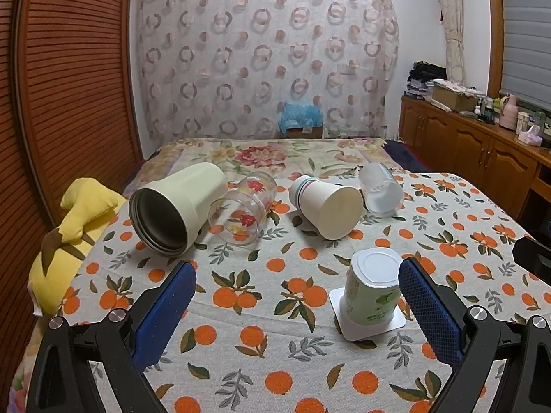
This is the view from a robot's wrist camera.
Is the paper cup @ (327, 204) less broad than 0.97 inches? no
The cloth @ (265, 362) is where the green cup @ (374, 287) has to end up. Which way does it move, left or right? left
Relative to the photo, should the cloth @ (265, 362) be pushed down or up so it arrives at the big cream cup @ (175, 209)? up
Locate the big cream cup @ (175, 209) first; is the paper cup @ (327, 204) on its left or right side in the image? right
To reach the cloth @ (265, 362) in this image, which way should the green cup @ (374, 287) go vertically? down
is the green cup @ (374, 287) down or up from the paper cup @ (327, 204) in the photo? one word answer down
Would getting the cloth @ (265, 362) to the paper cup @ (327, 204) involve moving it closer to the camera or farther from the camera? farther
